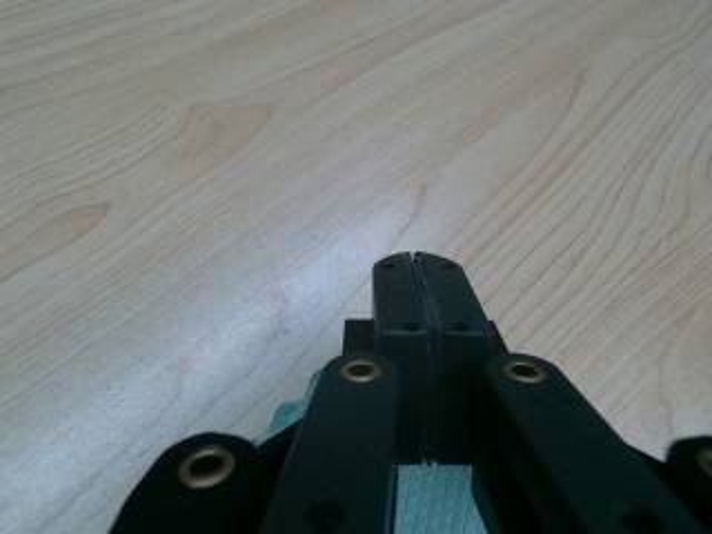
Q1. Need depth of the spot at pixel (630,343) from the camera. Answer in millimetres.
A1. 151 mm

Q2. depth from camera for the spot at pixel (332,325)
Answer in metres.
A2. 0.141 m

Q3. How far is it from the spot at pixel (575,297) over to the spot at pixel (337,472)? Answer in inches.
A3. 5.0 in

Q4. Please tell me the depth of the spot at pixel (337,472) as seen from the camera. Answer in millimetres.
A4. 54 mm

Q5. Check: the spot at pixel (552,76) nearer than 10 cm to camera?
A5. No

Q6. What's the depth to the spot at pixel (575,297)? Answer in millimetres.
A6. 157 mm

